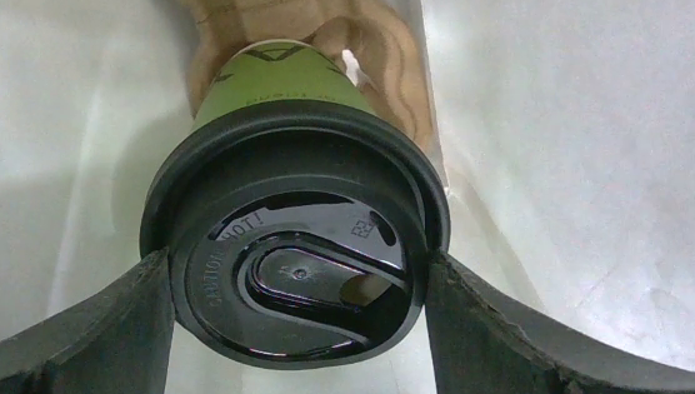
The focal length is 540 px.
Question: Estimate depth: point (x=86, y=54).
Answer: 0.234 meters

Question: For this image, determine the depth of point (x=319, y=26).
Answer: 0.213 meters

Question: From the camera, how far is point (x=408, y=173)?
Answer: 0.143 meters

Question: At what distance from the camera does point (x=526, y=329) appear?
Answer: 0.092 meters

